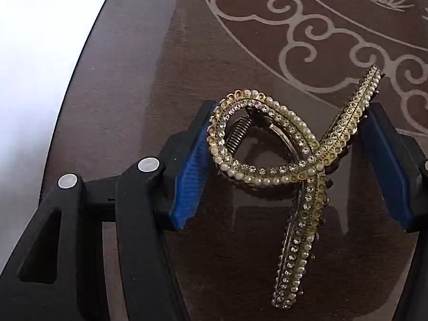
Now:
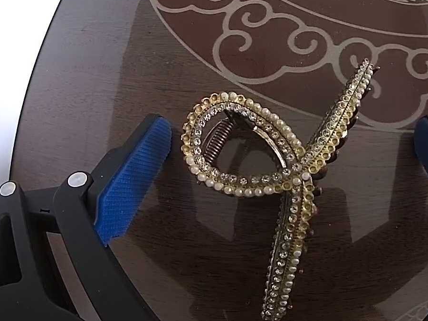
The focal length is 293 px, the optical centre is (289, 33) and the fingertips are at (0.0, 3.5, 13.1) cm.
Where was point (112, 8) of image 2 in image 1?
[165, 12]
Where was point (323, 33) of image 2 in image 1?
[380, 49]
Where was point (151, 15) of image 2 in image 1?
[211, 22]
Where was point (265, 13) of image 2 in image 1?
[327, 27]
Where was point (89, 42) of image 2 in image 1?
[142, 44]
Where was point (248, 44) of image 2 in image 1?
[313, 56]
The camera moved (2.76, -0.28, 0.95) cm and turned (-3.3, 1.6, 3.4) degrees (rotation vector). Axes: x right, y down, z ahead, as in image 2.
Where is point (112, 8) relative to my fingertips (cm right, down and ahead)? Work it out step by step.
Match in image 1: (165, 12)
Lens distortion: too large to triangulate
Estimated depth ≈ 15.2 cm
Right of the camera ≈ -10.6 cm
Down from the camera ≈ -1.5 cm
From the fingertips = (right, down, depth) − fingertips = (-10.6, -1.5, 15.2) − (0.0, 3.5, 13.1) = (-10.6, -5.0, 2.1) cm
Would the fingertips close on that exact spot? no
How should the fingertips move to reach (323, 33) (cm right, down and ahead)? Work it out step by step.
Match in image 1: (380, 49)
Lens distortion: too large to triangulate
Estimated depth ≈ 14.0 cm
Right of the camera = (x − centre x) × depth / focal length = (323 − 289) × 14.0 / 293 = 1.6 cm
Down from the camera = (y − centre y) × depth / focal length = (33 − 33) × 14.0 / 293 = 0.0 cm
From the fingertips = (right, down, depth) − fingertips = (1.6, 0.0, 14.0) − (0.0, 3.5, 13.1) = (1.6, -3.5, 0.9) cm
Would the fingertips close on that exact spot? no
